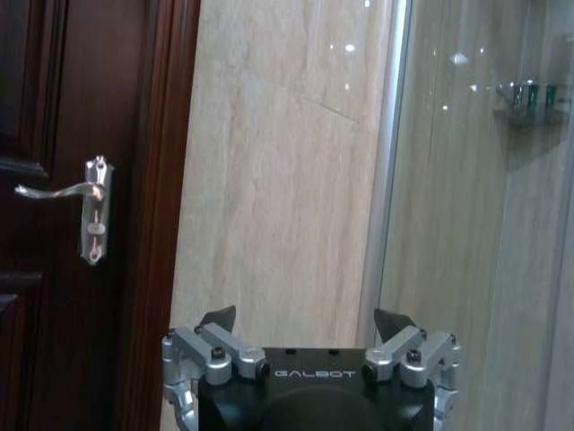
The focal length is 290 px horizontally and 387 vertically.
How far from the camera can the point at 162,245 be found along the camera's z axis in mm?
508

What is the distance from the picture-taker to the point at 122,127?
1.815 ft

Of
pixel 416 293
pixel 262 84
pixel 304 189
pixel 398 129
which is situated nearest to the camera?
pixel 262 84

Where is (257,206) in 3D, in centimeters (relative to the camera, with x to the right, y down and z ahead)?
(-7.1, -1.4, 62.3)

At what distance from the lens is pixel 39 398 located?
0.517m

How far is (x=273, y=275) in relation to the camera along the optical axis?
654 mm

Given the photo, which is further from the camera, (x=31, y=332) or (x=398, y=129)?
(x=398, y=129)

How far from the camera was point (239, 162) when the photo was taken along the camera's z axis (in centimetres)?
59.5

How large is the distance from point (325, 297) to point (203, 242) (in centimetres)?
32.9

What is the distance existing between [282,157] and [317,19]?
0.846 ft

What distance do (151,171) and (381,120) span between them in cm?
57.8

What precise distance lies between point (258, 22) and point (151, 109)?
0.851 feet

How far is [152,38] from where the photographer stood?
0.498m

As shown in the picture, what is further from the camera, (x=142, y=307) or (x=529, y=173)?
(x=529, y=173)

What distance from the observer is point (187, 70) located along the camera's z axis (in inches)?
20.32

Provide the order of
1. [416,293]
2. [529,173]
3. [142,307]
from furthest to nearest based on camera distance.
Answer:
[529,173]
[416,293]
[142,307]

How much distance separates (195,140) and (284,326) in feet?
1.190

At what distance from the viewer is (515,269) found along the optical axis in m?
1.173

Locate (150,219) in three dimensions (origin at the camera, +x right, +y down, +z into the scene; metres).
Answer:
(-0.239, 0.005, 0.496)

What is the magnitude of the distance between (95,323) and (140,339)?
0.119 metres

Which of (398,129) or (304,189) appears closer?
(304,189)

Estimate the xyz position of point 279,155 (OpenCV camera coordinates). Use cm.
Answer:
(-2.7, -9.8, 64.4)

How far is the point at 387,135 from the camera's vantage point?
0.774 meters
